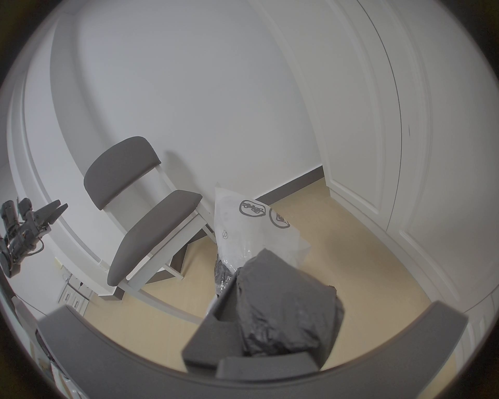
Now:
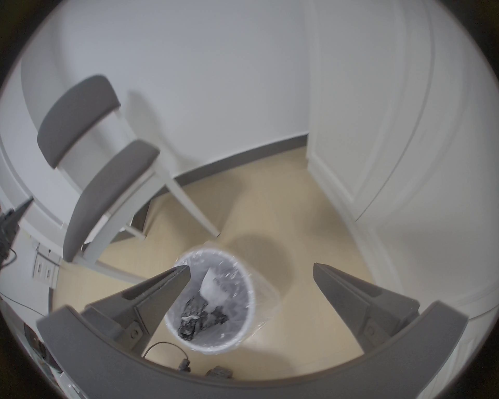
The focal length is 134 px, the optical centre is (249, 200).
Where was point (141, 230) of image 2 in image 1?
[179, 271]
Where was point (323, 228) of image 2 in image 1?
[357, 247]
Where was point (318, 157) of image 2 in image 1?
[337, 182]
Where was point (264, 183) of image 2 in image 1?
[293, 217]
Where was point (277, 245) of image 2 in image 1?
[314, 272]
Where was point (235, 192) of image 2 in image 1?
hidden
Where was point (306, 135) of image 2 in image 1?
[322, 166]
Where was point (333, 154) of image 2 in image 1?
[347, 175]
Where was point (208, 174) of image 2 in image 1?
hidden
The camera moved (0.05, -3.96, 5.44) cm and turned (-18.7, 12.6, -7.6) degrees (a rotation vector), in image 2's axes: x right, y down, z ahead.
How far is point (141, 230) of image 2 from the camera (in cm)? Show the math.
Match in image 1: (179, 271)
Lens distortion: too large to triangulate
Estimated depth ~ 69.8 cm
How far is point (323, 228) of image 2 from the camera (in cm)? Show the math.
Match in image 1: (357, 247)
Lens distortion: too large to triangulate
Estimated depth ~ 50.6 cm
